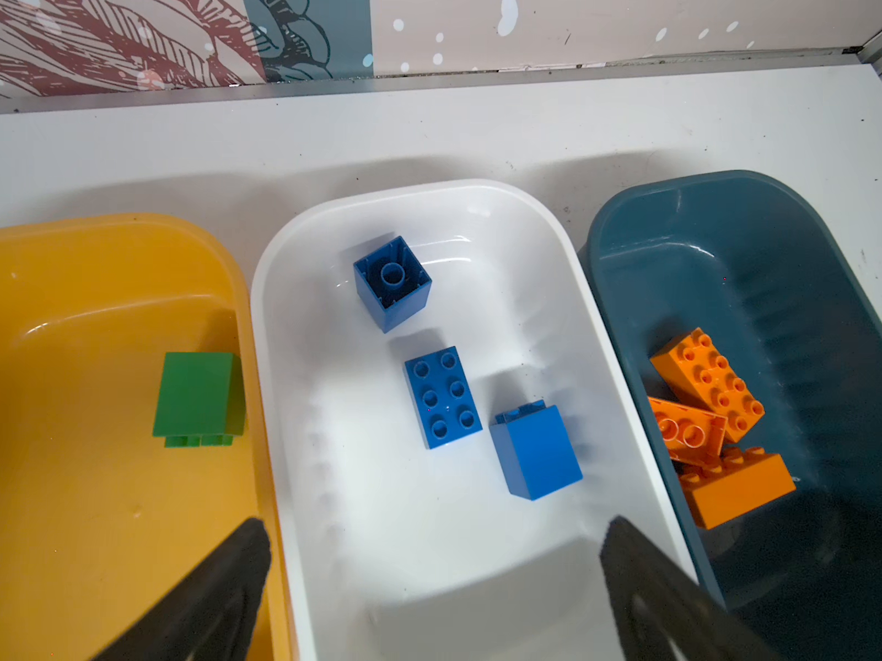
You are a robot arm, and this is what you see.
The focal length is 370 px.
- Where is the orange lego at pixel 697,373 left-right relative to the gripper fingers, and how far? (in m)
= 0.170 right
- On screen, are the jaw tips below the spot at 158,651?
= no
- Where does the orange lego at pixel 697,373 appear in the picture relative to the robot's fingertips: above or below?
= above
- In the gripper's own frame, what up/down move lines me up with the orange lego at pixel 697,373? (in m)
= 0.045 down
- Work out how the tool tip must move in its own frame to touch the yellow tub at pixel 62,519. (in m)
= 0.185 left, 0.079 down, 0.066 forward
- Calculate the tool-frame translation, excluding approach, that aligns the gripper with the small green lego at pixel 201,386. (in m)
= 0.113 left, 0.021 down
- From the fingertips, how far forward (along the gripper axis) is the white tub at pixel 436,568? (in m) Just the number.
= 0.065
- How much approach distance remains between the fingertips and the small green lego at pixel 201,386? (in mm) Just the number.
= 91
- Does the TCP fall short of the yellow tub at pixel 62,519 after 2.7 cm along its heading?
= yes
